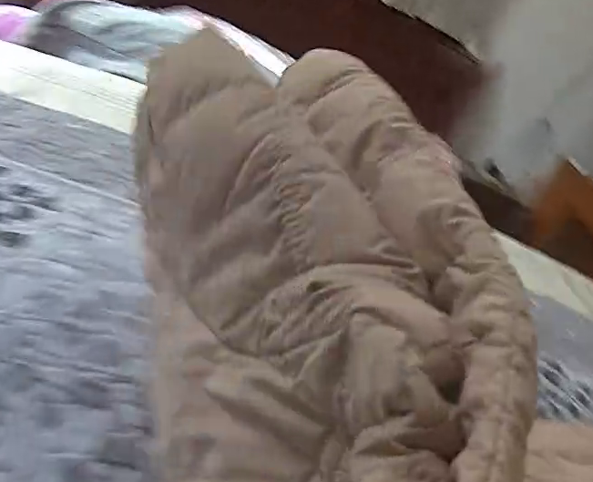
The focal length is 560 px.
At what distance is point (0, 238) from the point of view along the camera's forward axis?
39.5 centimetres

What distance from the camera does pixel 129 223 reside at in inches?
18.96

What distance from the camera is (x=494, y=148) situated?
316.0 cm

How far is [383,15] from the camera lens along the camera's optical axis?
2.75 meters

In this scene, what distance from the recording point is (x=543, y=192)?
3.20 metres

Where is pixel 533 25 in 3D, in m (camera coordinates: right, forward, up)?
(1.245, 2.824, 1.292)

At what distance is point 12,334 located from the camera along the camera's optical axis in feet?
1.06

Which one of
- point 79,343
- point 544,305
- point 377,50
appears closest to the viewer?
point 79,343

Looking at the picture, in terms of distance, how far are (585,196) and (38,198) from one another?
3005 mm

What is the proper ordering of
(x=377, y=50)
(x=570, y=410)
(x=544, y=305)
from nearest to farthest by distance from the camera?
(x=570, y=410), (x=544, y=305), (x=377, y=50)

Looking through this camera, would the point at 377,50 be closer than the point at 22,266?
No

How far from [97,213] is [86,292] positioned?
4.35 inches

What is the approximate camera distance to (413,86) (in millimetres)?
2920

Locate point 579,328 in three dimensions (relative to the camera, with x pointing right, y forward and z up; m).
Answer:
(0.399, 0.710, -0.117)

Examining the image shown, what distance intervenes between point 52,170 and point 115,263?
0.15m

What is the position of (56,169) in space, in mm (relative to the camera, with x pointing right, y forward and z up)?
(-237, 507, 77)

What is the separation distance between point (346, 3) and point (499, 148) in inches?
49.95

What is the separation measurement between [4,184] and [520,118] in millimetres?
3123

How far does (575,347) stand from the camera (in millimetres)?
640

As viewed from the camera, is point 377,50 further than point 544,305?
Yes

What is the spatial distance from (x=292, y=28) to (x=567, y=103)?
5.463 ft

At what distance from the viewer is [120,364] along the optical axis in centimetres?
34.0

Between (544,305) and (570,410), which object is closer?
(570,410)
